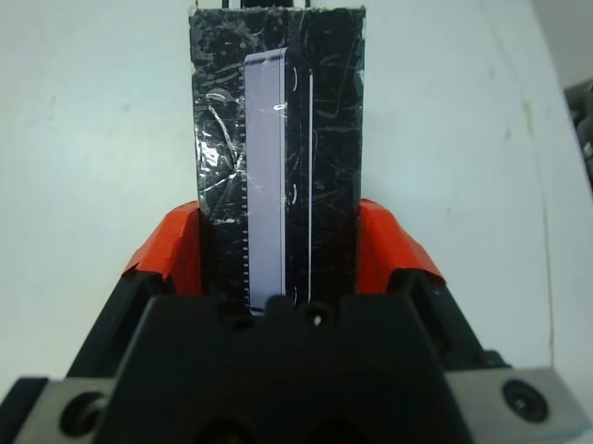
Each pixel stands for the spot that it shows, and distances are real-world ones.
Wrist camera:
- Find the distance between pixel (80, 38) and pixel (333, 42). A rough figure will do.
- 15 cm
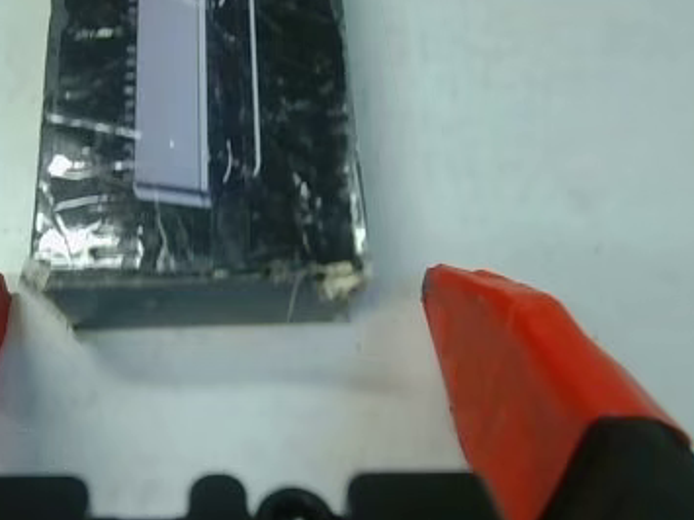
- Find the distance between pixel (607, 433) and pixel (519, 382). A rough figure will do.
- 2 cm
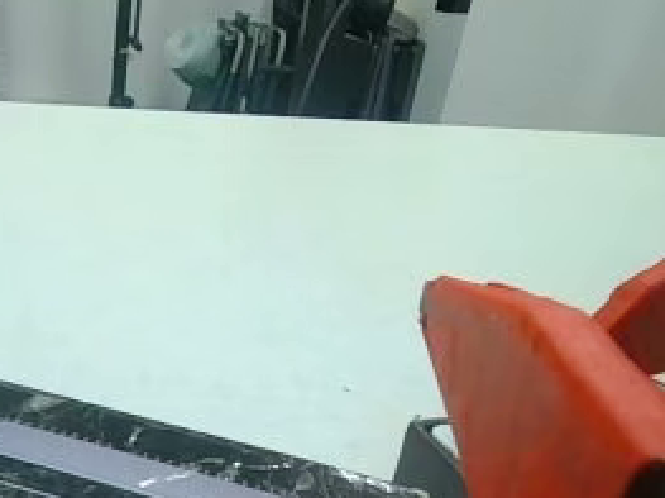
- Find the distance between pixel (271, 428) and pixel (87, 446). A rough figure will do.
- 9 cm
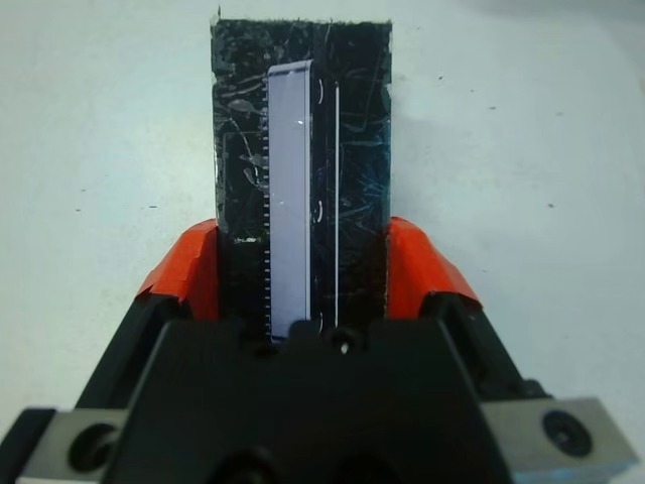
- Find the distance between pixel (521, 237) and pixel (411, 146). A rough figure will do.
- 6 cm
